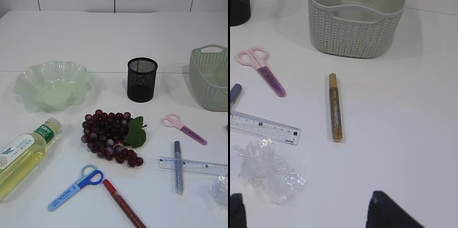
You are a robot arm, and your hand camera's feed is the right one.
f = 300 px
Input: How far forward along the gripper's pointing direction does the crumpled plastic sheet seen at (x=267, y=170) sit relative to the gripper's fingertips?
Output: 0.235 m
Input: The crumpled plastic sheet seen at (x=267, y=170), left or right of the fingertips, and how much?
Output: left: 0.044 m
